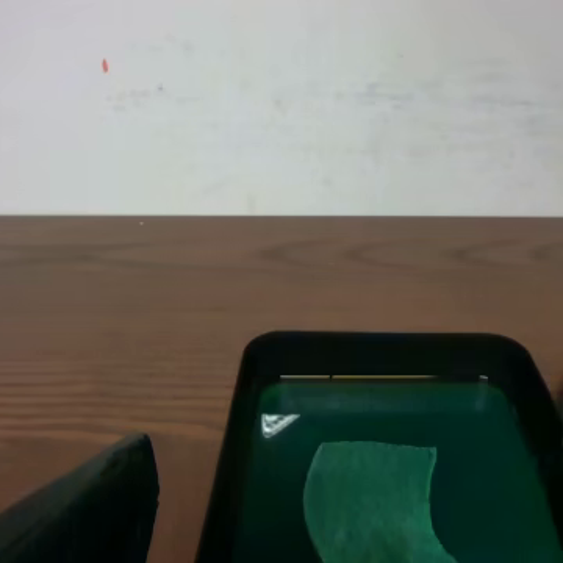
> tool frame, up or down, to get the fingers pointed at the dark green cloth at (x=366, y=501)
down
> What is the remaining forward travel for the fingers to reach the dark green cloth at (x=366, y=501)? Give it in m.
0.11
